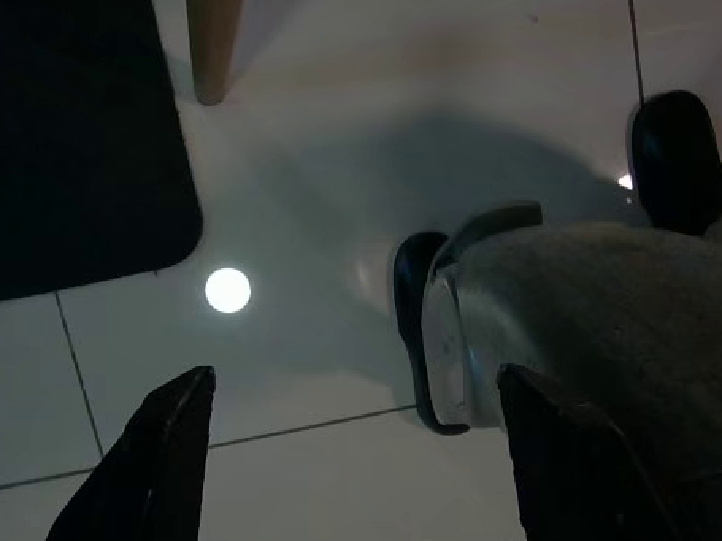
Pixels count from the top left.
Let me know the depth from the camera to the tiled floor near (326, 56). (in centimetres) Roughly 54.6 centimetres from the viewpoint.
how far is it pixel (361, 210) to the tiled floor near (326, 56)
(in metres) It comes to 0.134 metres.
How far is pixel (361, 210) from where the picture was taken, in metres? Pixel (361, 210) sits about 0.566 metres away.
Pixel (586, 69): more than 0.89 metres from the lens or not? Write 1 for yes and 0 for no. 0
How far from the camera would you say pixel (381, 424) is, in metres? Approximately 0.593 metres.
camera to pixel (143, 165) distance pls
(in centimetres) About 53.0 centimetres from the camera.
